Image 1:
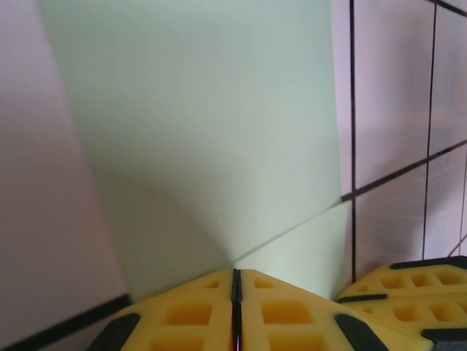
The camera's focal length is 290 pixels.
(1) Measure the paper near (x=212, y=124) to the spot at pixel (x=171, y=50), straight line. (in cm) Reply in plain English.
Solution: The distance is about 2.3 cm.
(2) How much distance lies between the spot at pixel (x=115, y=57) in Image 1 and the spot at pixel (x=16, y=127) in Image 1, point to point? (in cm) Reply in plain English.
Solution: The distance is about 2.5 cm.
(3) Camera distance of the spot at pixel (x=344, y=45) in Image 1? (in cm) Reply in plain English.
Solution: About 12.3 cm from the camera.
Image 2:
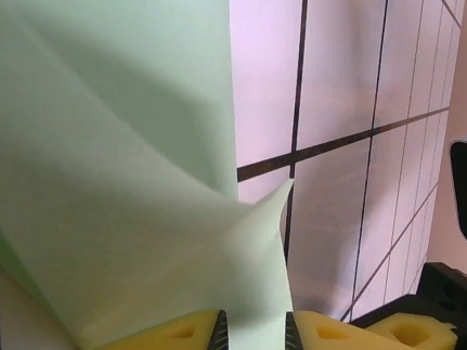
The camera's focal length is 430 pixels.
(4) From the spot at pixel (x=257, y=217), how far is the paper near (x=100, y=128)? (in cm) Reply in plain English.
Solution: 5.9 cm or so.
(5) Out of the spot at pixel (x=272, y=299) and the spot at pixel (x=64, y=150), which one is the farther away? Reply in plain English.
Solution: the spot at pixel (x=272, y=299)
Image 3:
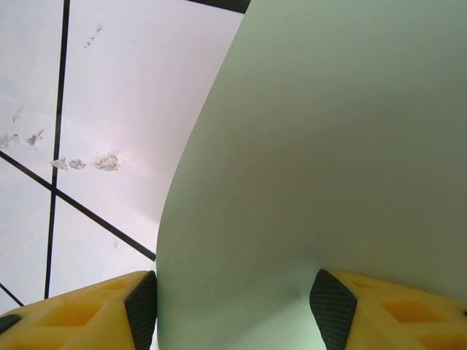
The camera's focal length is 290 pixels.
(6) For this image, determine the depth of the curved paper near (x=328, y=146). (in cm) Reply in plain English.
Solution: Approximately 7.9 cm.
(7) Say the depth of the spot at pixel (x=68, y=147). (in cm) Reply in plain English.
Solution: Maybe 13.5 cm.
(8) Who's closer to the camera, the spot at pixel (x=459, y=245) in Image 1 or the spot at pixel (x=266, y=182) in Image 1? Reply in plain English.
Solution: The spot at pixel (x=266, y=182) in Image 1 sits closer.
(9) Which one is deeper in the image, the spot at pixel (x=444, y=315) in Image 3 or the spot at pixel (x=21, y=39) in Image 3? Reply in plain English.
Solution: The spot at pixel (x=21, y=39) in Image 3, by depth.
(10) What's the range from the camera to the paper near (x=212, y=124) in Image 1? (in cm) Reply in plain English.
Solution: I'd say 8.5 cm.
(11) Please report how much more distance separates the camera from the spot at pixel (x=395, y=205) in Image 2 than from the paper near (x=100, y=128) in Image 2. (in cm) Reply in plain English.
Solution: Around 24.9 cm deeper.
